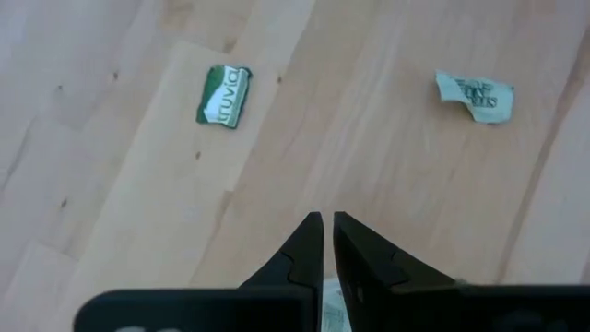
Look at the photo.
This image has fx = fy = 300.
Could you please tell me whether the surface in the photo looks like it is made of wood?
Yes, the surface has a visible wood grain and knots.
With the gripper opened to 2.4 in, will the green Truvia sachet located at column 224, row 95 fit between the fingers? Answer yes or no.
yes
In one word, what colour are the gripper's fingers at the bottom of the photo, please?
Black
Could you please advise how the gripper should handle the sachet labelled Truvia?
Pinch it gently by its edges so that it doesn't tear and spill anything inside.
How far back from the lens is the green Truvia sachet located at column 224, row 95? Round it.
9 in
